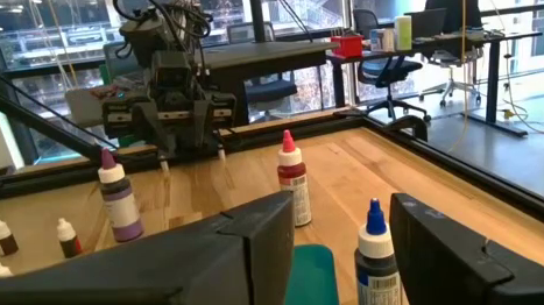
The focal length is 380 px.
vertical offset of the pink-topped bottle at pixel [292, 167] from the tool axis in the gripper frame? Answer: The gripper's vertical error to the pink-topped bottle at pixel [292, 167], expressed in its own frame, is 12.7 cm down.
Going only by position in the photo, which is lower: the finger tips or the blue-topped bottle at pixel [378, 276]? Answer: In the photo, the blue-topped bottle at pixel [378, 276] appears lower than the finger tips.
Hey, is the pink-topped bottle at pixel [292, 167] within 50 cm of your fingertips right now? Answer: Yep
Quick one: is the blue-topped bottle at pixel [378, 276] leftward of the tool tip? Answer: Nope
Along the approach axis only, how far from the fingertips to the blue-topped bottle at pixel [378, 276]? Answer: That'd be 12.2 cm.
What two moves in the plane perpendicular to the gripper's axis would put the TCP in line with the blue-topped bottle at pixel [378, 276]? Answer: It's 3.6 cm right and 12.8 cm down in the gripper's frame.
